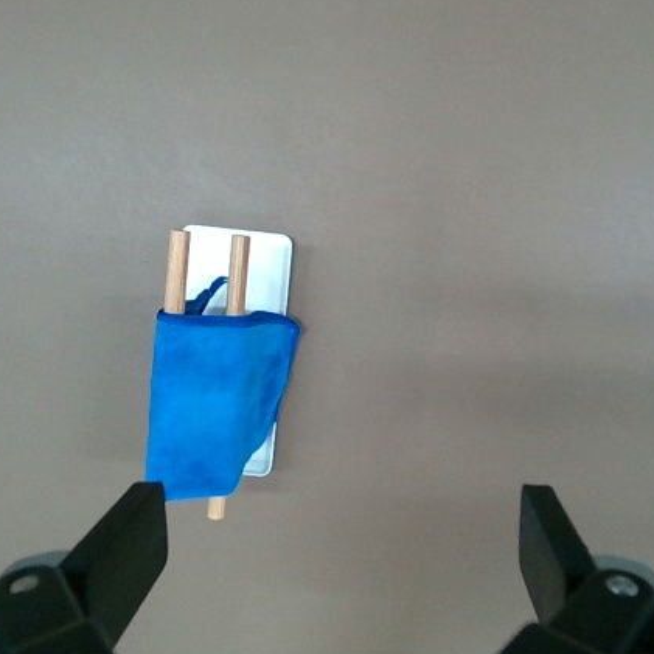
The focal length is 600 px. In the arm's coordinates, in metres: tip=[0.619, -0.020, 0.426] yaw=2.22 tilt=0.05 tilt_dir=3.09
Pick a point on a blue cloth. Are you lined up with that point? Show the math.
Blue cloth: pixel (218, 365)
Going straight down, the gripper lands at: (358, 333)
Gap right in the image ≈ -0.111 m
Gap up in the image ≈ -0.010 m
Image right, in the arm's axes = (cos(yaw), sin(yaw)) = (cos(2.22), sin(2.22)) = (-0.605, 0.797)
Image up, in the arm's axes = (-sin(yaw), cos(yaw)) = (-0.797, -0.605)
Move = gap right × image right + gap up × image up = -0.111 × (-0.605, 0.797) + (-0.010) × (-0.797, -0.605) = (0.075, -0.082) m
Goal = tip + move = (0.619, -0.020) + (0.075, -0.082) = (0.694, -0.102) m
Distance to move = √(0.075² + (-0.082)²) = 0.111 m
Lined up (within 0.02 m)? 0.111 ≥ 0.02, so no
